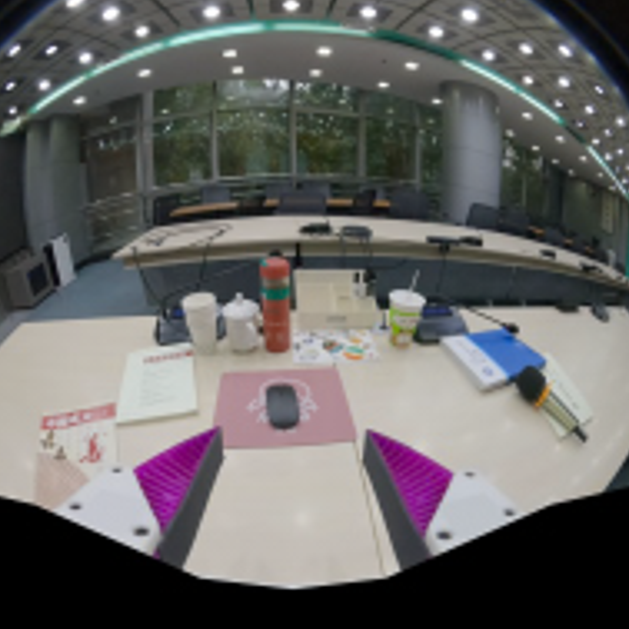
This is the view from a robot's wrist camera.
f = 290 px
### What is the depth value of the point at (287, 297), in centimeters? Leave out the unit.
66.2

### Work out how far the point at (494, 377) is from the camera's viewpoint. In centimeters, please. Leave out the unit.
58.0

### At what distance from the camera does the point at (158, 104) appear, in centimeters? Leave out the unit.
347.9

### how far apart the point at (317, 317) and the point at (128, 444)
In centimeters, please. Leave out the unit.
55.9

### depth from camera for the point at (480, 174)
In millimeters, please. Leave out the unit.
3281

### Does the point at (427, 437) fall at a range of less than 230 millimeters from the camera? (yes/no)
no

